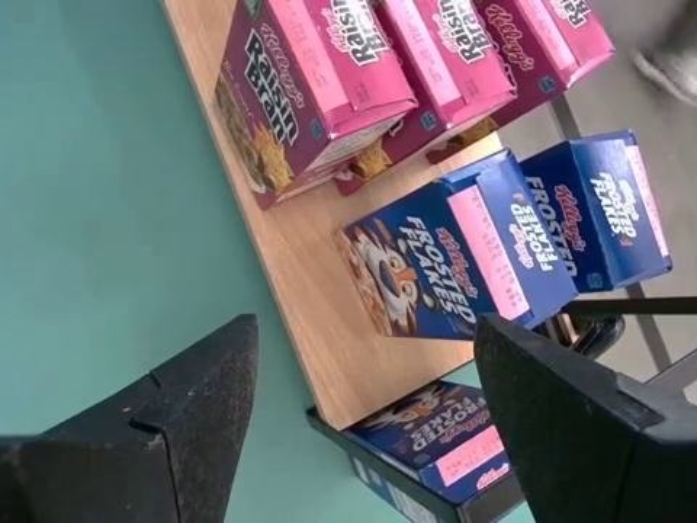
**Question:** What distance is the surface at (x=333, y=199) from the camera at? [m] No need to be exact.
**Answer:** 0.30 metres

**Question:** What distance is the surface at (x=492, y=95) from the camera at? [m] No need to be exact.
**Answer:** 0.22 metres

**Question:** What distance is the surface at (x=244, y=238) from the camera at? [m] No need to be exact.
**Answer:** 0.33 metres

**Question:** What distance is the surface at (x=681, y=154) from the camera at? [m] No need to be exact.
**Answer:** 1.82 metres

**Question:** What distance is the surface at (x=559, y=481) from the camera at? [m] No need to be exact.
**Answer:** 0.08 metres

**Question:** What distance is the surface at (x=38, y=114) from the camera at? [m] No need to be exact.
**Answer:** 0.29 metres

